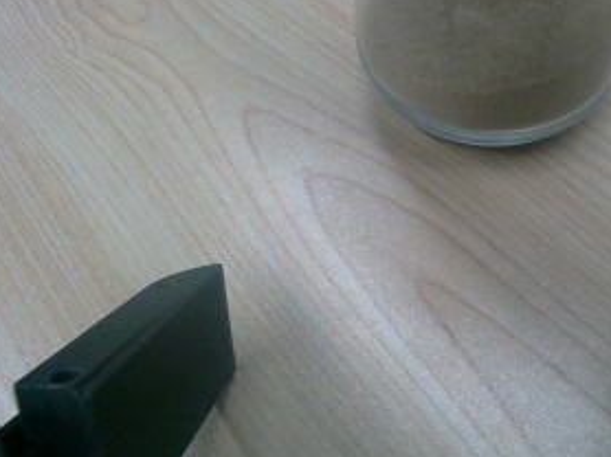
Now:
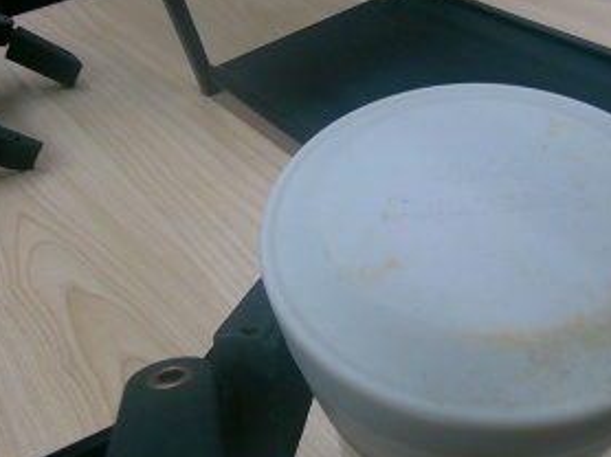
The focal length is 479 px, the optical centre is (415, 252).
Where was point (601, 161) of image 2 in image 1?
out of view
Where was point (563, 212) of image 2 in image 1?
out of view
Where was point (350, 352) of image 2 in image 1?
moved
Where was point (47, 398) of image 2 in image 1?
[15, 23]
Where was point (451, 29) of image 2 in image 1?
out of view
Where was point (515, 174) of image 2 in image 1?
out of view
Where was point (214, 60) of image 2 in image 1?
out of view
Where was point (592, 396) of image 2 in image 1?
out of view
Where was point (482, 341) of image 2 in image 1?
out of view
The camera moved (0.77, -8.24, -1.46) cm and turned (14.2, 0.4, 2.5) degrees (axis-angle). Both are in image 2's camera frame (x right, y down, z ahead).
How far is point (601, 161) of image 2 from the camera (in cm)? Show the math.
In image 1: out of view, so can't triangulate
Estimated depth ≈ 7.5 cm
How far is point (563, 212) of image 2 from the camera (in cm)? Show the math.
In image 1: out of view, so can't triangulate
Estimated depth ≈ 6.8 cm
